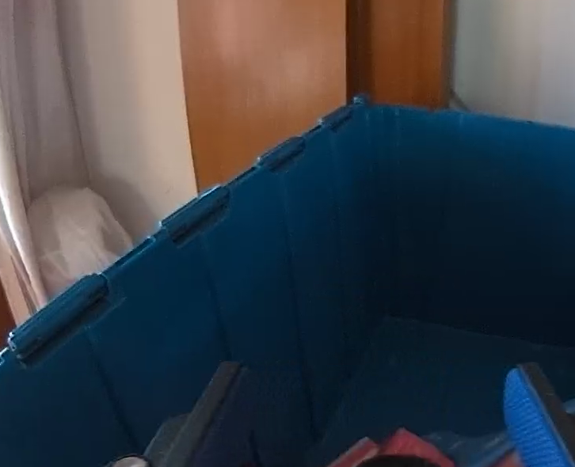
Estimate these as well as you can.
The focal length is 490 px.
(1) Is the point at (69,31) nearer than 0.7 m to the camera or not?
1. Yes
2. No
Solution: 2.
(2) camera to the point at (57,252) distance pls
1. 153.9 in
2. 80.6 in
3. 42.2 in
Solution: 3.
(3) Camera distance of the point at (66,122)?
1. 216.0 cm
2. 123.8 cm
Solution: 2.
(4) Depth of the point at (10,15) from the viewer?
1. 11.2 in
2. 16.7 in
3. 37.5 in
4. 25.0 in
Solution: 3.
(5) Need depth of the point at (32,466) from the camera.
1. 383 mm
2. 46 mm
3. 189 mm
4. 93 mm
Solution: 3.
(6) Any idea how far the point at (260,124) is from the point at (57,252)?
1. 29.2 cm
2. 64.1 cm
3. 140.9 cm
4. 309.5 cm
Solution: 2.
